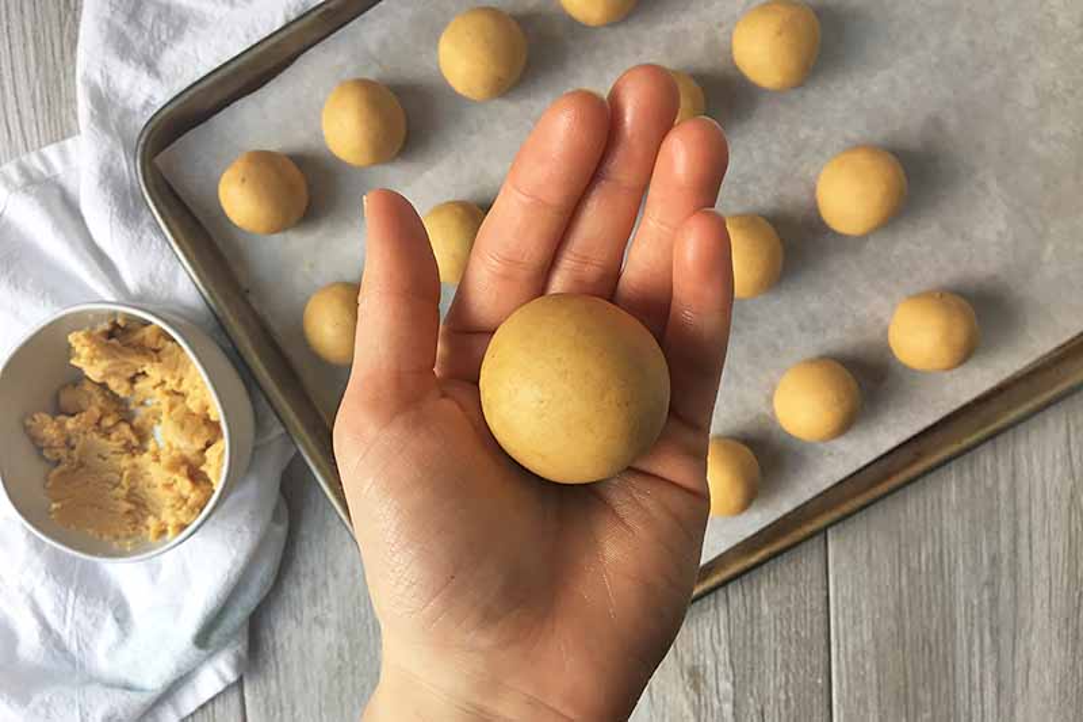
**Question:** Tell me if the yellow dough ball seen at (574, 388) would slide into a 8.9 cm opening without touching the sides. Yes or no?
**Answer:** Yes

